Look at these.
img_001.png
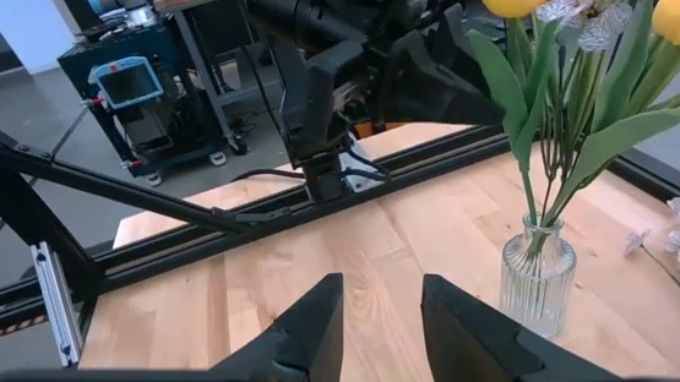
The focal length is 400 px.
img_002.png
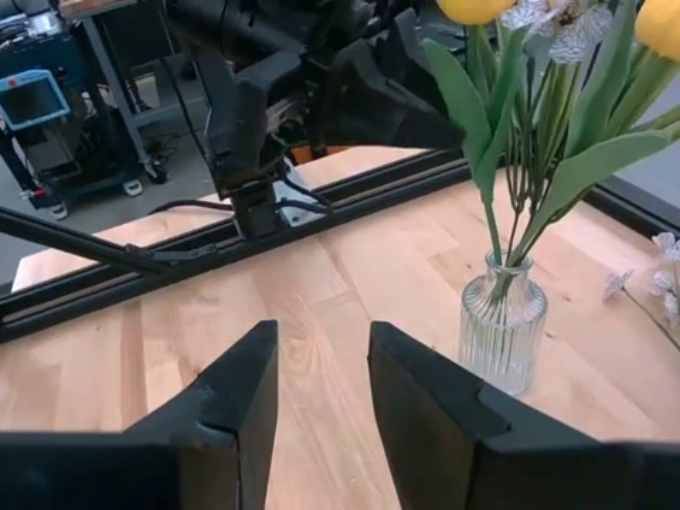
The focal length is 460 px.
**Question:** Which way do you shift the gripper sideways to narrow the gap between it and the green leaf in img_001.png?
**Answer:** Right.

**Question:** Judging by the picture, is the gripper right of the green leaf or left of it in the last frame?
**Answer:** Left.

